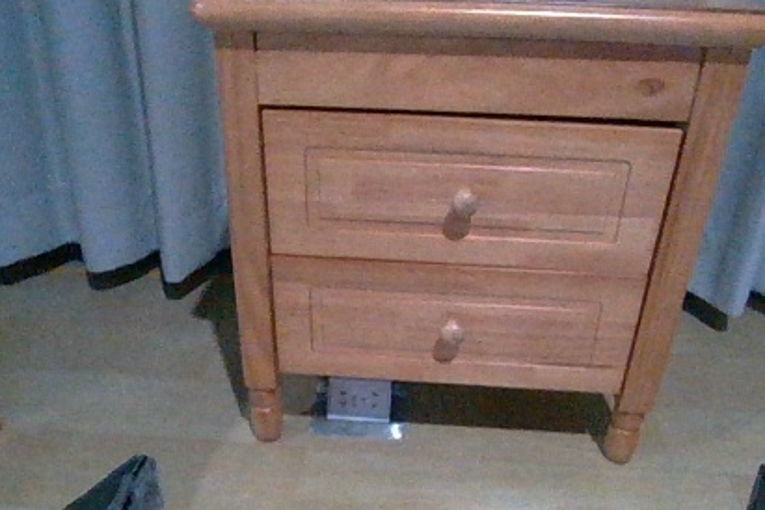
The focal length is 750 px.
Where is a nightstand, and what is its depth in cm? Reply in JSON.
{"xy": [241, 246], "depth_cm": 68.8}
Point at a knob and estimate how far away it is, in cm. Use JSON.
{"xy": [464, 203], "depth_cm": 64.2}
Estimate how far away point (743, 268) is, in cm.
99.7
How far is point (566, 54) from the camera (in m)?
0.582
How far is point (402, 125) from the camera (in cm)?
62.2
